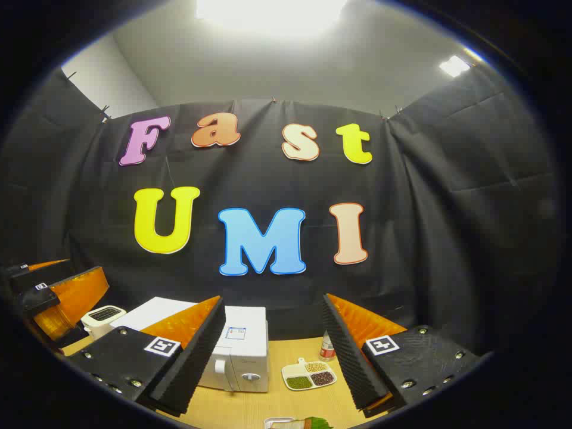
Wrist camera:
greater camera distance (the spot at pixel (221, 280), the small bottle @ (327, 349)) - The spot at pixel (221, 280)
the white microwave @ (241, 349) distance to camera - 307 mm
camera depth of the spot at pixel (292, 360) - 492 mm
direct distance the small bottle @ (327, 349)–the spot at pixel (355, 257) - 470 mm
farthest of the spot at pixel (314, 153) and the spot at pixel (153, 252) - The spot at pixel (314, 153)
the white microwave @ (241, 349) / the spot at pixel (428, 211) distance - 951 mm
